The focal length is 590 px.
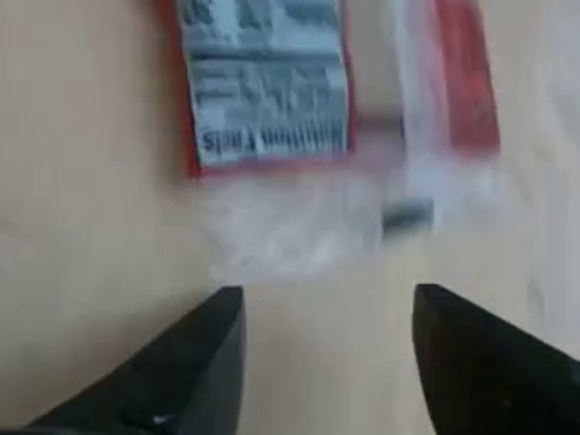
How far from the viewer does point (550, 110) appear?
0.695ft

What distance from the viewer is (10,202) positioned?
0.288ft

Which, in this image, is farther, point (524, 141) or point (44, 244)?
point (524, 141)

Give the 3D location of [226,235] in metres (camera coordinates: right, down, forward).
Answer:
(-0.012, 0.003, 0.113)

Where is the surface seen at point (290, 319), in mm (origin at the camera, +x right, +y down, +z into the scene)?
(0, 21, 121)

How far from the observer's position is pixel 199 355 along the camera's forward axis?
0.245ft

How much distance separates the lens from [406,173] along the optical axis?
5.99 inches

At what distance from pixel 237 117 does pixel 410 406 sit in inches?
3.17

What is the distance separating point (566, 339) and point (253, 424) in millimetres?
129

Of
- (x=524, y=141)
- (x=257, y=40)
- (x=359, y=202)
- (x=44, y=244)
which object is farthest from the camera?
(x=524, y=141)

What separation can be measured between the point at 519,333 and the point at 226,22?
73 mm

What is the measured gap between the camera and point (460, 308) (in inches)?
3.71

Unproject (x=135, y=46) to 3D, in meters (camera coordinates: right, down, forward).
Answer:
(-0.028, -0.031, 0.106)

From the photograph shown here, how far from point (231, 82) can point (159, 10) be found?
0.066 ft

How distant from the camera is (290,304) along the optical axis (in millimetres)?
121

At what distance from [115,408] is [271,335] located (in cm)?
5.8

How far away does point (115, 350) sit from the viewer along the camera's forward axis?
9.6 centimetres

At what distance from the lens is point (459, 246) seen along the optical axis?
16.3 cm

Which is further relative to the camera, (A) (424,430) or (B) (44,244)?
(A) (424,430)

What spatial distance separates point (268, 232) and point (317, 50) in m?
0.040

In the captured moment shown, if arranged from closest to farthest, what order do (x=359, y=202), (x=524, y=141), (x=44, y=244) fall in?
(x=44, y=244) → (x=359, y=202) → (x=524, y=141)

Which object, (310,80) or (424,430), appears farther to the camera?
(424,430)

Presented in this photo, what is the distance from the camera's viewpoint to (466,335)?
0.084 meters
